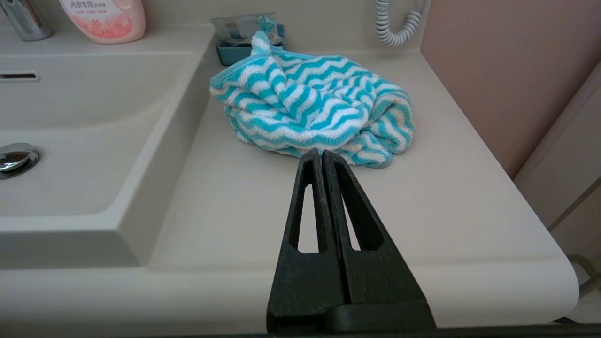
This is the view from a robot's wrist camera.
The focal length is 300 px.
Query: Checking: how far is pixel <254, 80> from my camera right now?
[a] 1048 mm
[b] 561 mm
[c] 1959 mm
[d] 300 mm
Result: d
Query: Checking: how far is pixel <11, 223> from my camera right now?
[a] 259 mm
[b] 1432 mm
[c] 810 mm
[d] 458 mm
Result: a
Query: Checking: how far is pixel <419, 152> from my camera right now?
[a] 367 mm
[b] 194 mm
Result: a
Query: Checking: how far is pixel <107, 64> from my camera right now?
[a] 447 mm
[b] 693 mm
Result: a
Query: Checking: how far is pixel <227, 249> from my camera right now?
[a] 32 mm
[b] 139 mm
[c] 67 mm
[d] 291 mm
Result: d
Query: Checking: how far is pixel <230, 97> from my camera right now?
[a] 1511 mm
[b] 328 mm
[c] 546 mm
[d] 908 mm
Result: b
